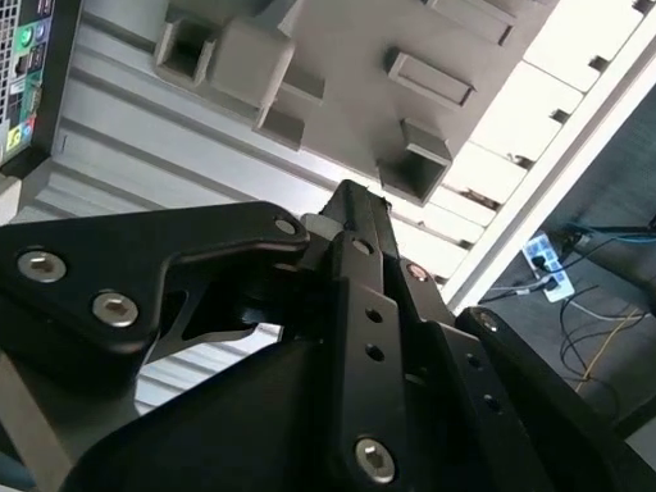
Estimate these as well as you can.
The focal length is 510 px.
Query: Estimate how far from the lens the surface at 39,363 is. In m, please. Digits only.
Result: 0.07
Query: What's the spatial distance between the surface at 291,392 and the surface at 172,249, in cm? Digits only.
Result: 3
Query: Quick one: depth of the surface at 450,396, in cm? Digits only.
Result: 9
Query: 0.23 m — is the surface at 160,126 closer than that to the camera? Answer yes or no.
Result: No.
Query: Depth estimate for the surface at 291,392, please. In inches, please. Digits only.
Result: 3
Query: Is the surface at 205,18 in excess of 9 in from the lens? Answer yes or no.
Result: Yes.
